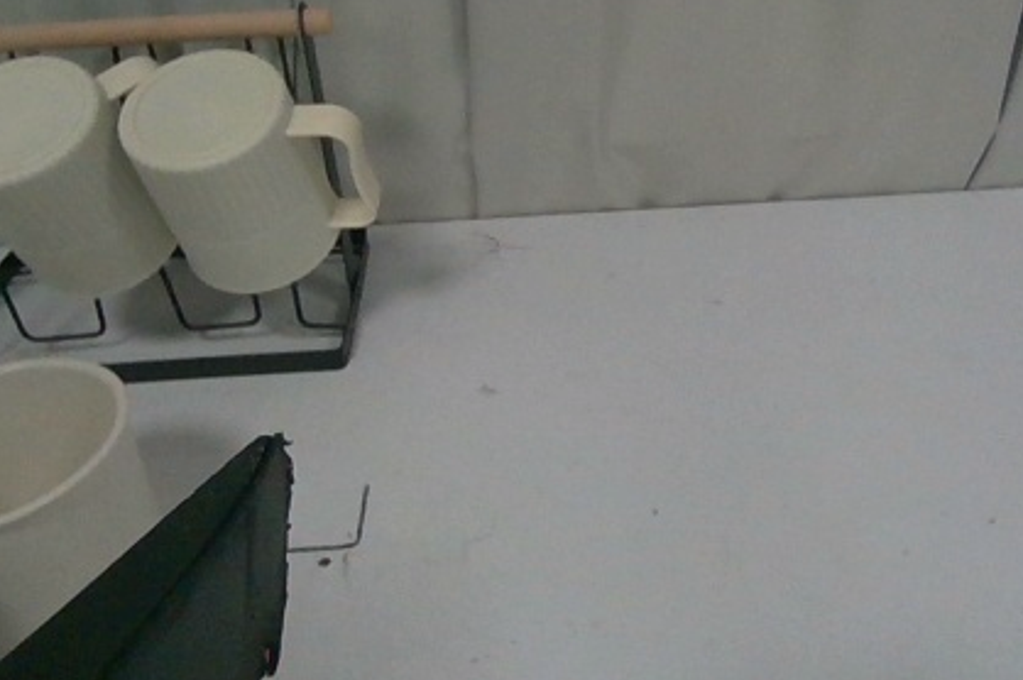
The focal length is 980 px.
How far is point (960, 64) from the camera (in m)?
0.596
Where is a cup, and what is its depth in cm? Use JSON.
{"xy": [228, 155], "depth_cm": 41.9}
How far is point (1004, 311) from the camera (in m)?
0.553
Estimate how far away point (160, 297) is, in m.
0.559
